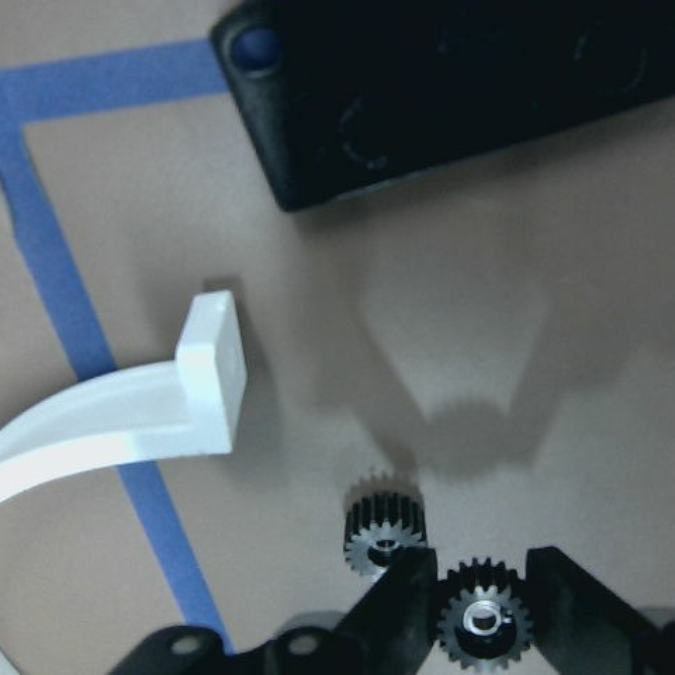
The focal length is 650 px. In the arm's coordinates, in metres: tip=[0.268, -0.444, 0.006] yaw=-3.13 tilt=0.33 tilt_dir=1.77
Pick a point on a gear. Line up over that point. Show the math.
Gear: pixel (386, 523)
Going straight down, the gripper lands at: (479, 573)
Gap right in the picture ≈ -0.022 m
Gap up in the picture ≈ 0.011 m
Picture right, in the arm's axes = (cos(yaw), sin(yaw)) = (cos(-3.13), sin(-3.13)) = (-1.000, -0.012)
Picture up, in the arm's axes = (-sin(yaw), cos(yaw)) = (0.012, -1.000)
Move = gap right × picture right + gap up × picture up = -0.022 × (-1.000, -0.012) + 0.011 × (0.012, -1.000) = (0.022, -0.011) m
Goal = tip + move = (0.268, -0.444) + (0.022, -0.011) = (0.290, -0.455) m
Distance to move = √(0.022² + (-0.011)²) = 0.025 m
Already lined up (within 0.02 m)? 0.025 ≥ 0.02, so no
